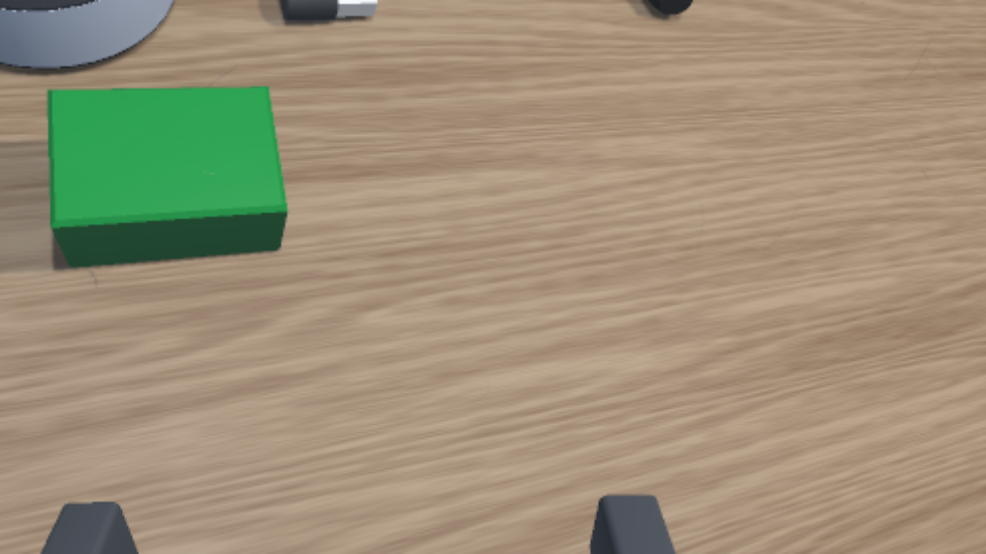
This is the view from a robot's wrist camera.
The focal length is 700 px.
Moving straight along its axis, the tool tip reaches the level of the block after 3.7 in.
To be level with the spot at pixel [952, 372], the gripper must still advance 4.9 in.
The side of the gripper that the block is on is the left.
